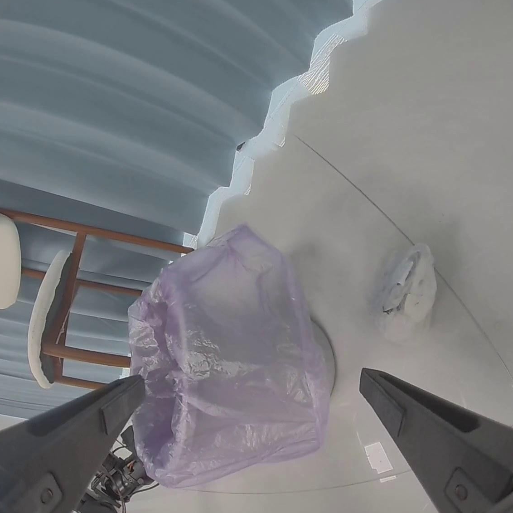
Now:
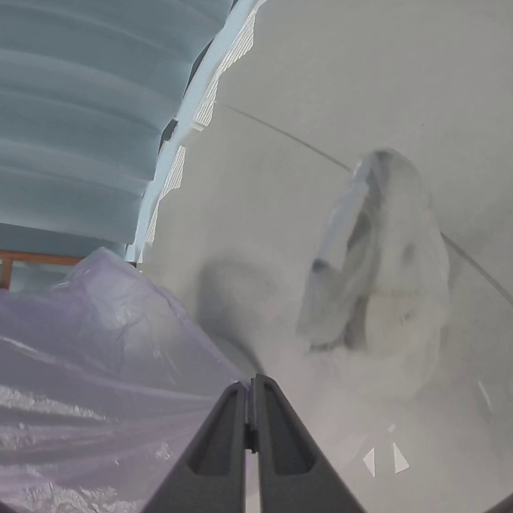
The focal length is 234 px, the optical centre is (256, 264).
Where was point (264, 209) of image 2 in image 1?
[340, 238]
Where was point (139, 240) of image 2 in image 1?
[204, 232]
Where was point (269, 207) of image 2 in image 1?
[343, 237]
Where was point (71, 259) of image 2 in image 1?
[139, 238]
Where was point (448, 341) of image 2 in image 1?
[434, 323]
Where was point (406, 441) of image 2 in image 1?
[411, 374]
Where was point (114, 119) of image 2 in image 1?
[200, 129]
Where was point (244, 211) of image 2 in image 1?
[324, 235]
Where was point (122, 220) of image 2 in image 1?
[190, 213]
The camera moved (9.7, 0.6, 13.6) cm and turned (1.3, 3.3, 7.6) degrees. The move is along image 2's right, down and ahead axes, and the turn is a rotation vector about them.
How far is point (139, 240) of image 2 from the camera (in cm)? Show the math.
Match in image 1: (204, 232)
Lens distortion: too large to triangulate
Depth: about 62.8 cm
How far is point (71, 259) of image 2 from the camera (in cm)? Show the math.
Match in image 1: (139, 238)
Lens distortion: too large to triangulate
Depth: about 55.3 cm
